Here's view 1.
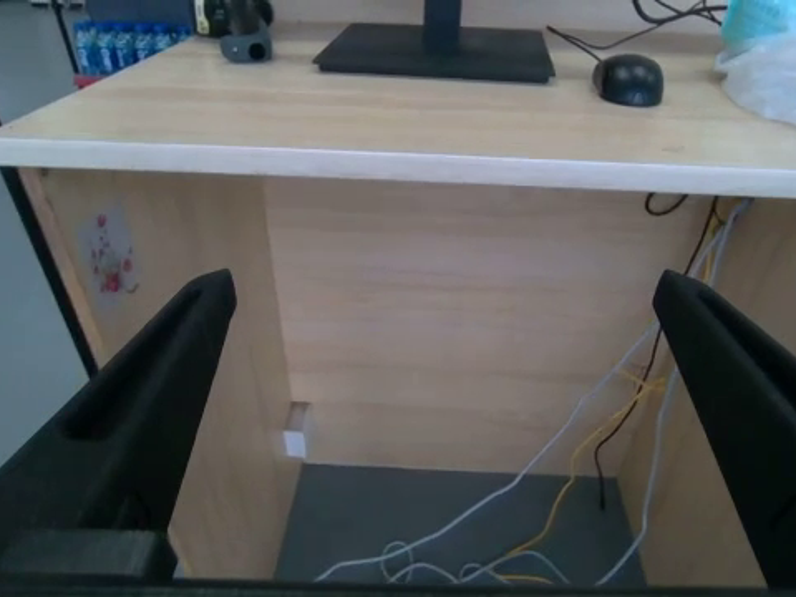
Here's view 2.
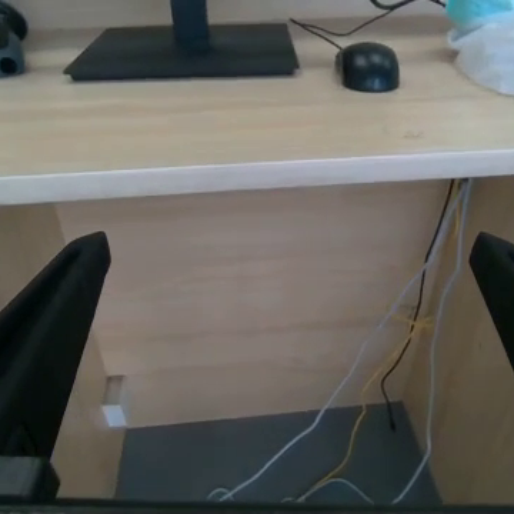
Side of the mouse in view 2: right.
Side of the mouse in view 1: right.
